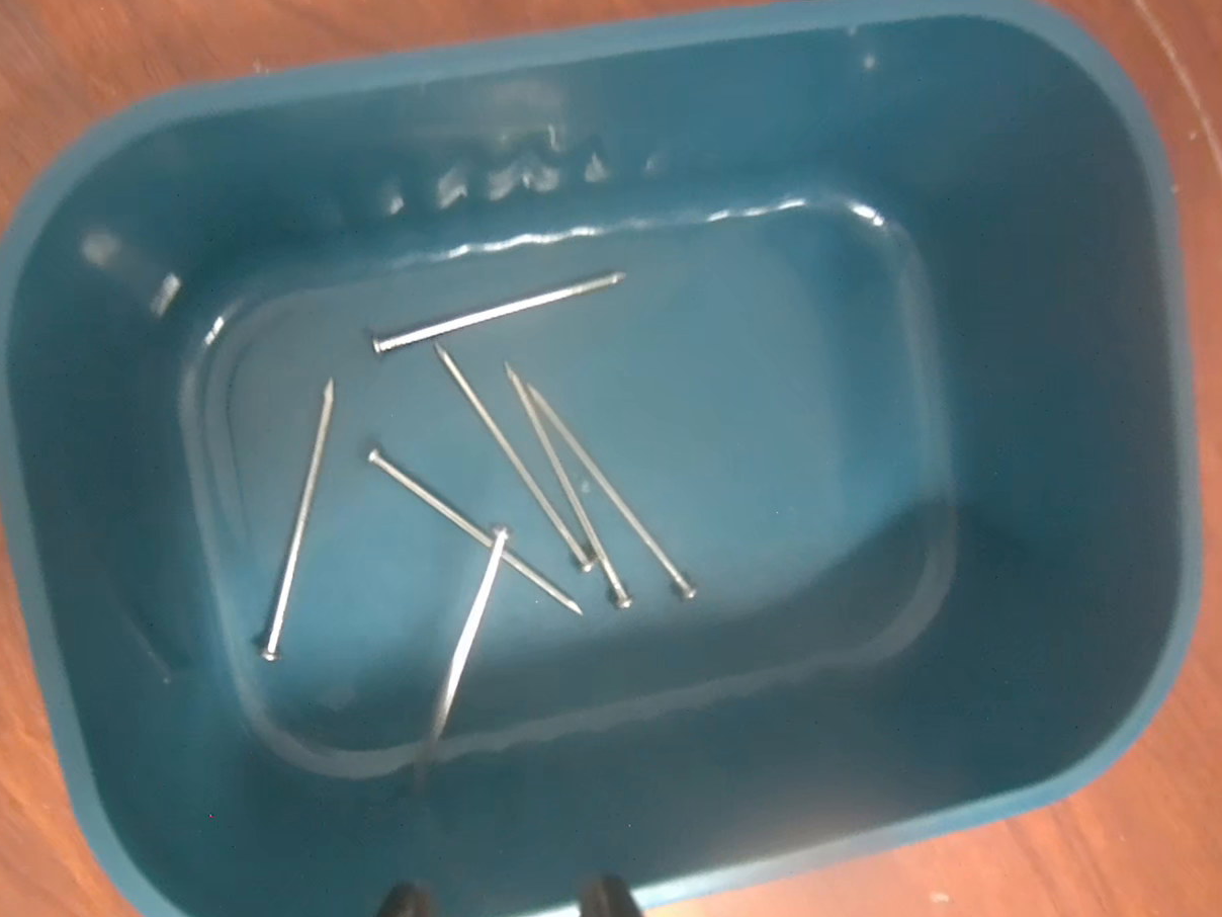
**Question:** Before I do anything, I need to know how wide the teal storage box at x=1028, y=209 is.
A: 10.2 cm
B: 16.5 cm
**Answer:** B

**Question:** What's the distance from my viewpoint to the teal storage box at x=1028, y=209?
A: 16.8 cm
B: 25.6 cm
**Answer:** A

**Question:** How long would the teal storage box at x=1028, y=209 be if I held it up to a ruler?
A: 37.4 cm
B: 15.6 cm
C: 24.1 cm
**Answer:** C

